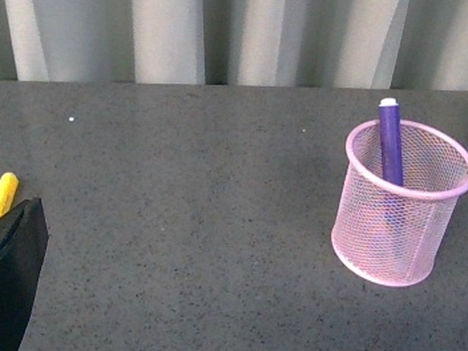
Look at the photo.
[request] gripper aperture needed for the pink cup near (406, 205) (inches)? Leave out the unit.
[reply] 3.0
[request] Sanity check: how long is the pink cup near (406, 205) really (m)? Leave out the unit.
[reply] 0.125
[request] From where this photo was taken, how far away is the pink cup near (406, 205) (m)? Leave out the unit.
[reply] 0.354
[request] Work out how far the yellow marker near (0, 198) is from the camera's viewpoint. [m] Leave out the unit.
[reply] 0.454
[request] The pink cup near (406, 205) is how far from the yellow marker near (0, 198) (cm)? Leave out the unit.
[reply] 32.6
